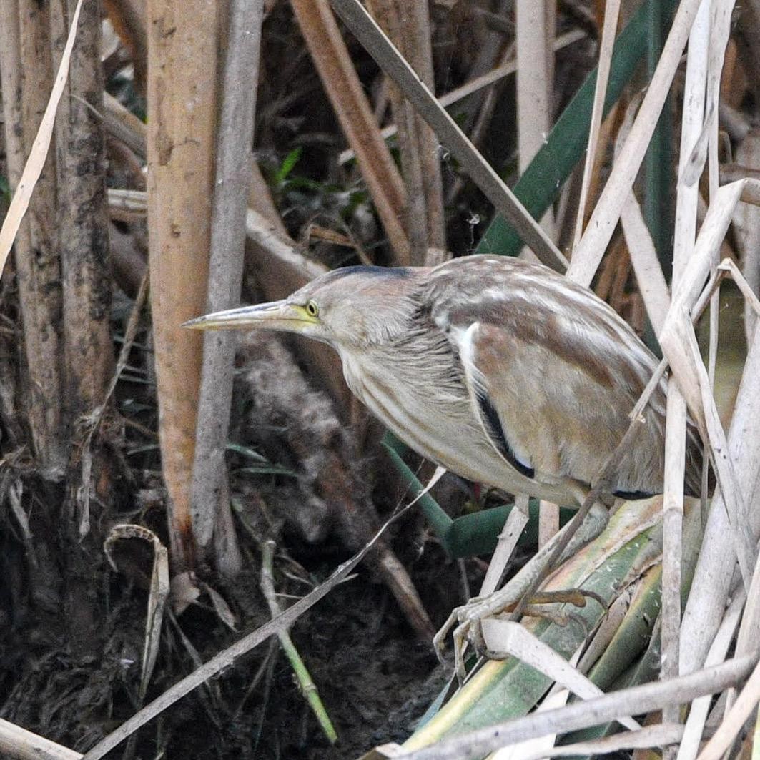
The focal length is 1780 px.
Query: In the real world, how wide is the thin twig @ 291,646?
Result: 6 mm.
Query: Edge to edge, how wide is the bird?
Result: 103 mm.
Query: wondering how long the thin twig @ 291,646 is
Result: 107 mm.
